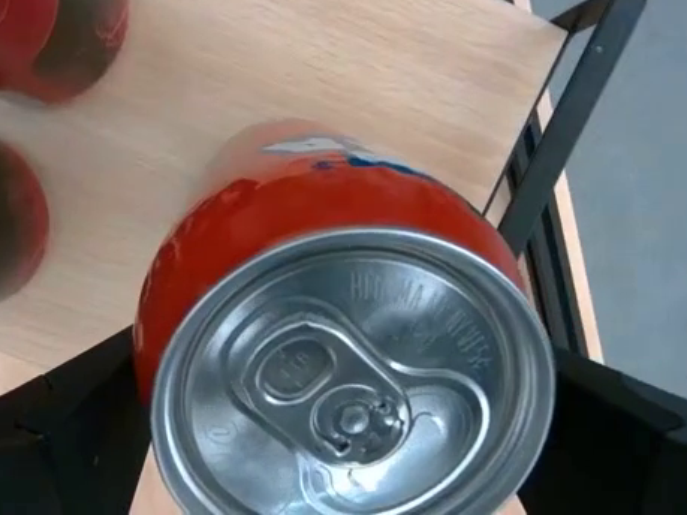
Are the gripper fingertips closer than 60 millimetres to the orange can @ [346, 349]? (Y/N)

Y

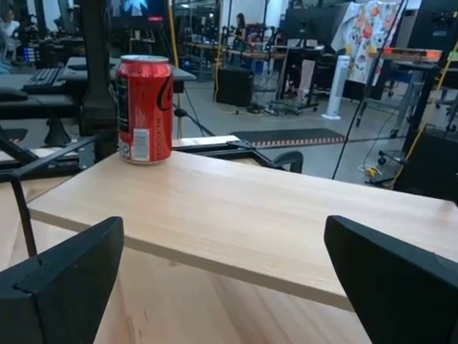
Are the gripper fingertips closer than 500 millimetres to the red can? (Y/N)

Y

